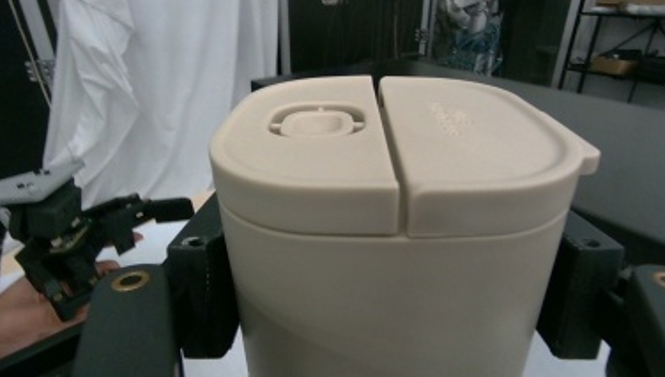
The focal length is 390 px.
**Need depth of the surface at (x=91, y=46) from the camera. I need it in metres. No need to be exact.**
Its depth is about 1.4 meters.

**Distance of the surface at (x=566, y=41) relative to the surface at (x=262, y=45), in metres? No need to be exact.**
It's about 2.2 meters.

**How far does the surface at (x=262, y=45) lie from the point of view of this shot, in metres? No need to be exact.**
I'd say 1.8 meters.

